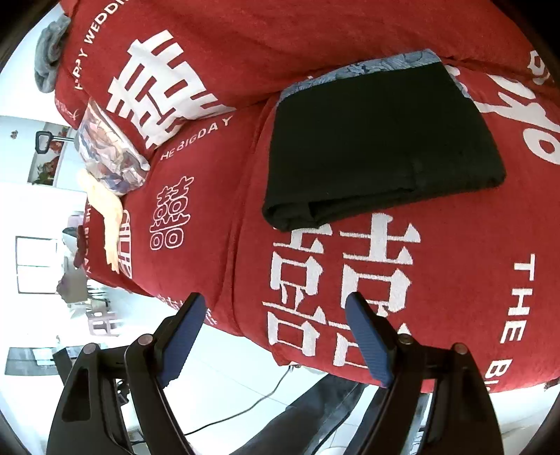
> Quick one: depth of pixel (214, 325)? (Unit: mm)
I'd say 441mm.
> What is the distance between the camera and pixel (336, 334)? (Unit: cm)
Roughly 25.2cm from the viewpoint.
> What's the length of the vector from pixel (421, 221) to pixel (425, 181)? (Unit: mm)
approx 57mm
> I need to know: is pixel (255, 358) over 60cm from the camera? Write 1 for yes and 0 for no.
1
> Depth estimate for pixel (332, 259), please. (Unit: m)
Approximately 0.260m.
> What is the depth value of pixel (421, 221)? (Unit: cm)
The camera is 20.4cm from pixel (421, 221).
